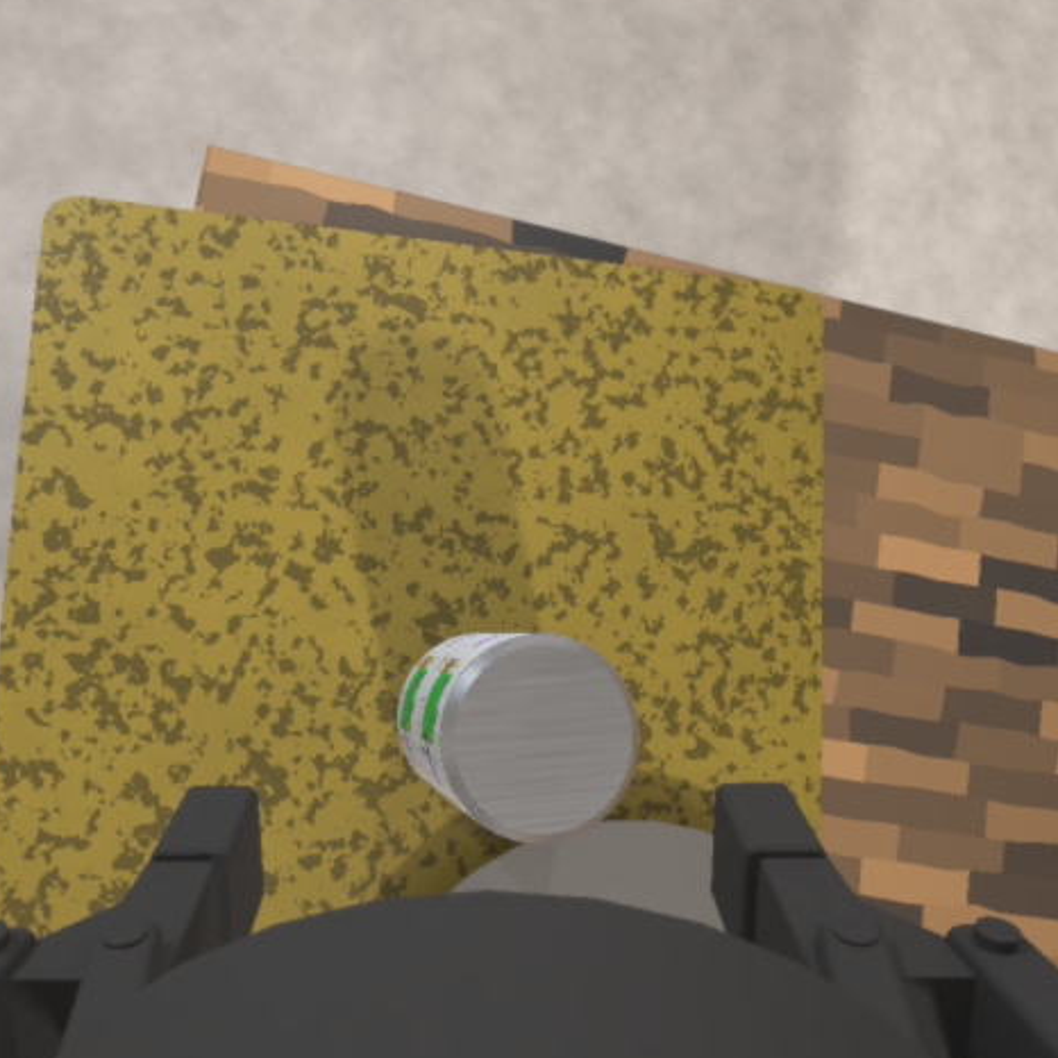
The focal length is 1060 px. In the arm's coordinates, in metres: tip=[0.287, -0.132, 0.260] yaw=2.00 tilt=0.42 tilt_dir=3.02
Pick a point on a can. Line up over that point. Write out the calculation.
Can: pixel (521, 732)
Spot straight below the gripper: (316, 701)
Gap right in the image ≈ 0.064 m
Gap up in the image ≈ -0.005 m
Image right, in the arm's axes = (cos(yaw), sin(yaw)) = (cos(2.00), sin(2.00)) = (-0.416, 0.909)
Image up, in the arm's axes = (-sin(yaw), cos(yaw)) = (-0.909, -0.416)
Move = gap right × image right + gap up × image up = 0.064 × (-0.416, 0.909) + (-0.005) × (-0.909, -0.416) = (-0.022, 0.060) m
New position = tip + move = (0.287, -0.132) + (-0.022, 0.060) = (0.265, -0.072) m
Length of the move = √((-0.022)² + 0.060²) = 0.064 m
Lined up already (within 0.02 m)? 0.064 ≥ 0.02, so no
